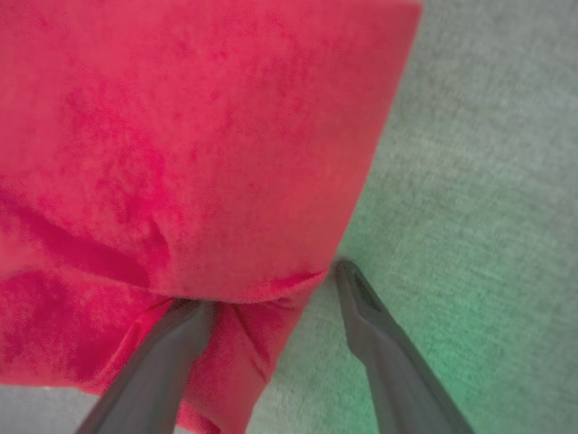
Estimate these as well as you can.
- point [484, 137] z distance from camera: 8.4 cm
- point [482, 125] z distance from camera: 8.4 cm
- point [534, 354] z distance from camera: 8.9 cm
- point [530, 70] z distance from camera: 7.9 cm
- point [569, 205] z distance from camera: 8.1 cm
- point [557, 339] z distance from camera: 8.7 cm
